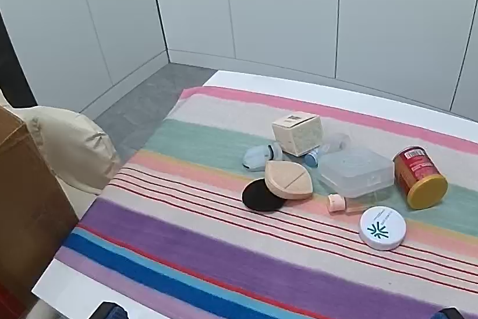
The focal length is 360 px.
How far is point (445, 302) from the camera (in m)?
0.352
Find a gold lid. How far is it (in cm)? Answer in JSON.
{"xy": [426, 194], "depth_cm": 41.7}
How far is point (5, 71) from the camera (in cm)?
93.5
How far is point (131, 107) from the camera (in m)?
1.456
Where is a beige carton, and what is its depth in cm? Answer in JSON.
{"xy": [298, 131], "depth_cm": 46.9}
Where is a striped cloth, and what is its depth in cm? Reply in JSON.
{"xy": [274, 267], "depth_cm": 39.5}
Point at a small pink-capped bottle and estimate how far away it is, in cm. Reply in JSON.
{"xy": [342, 202], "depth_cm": 42.6}
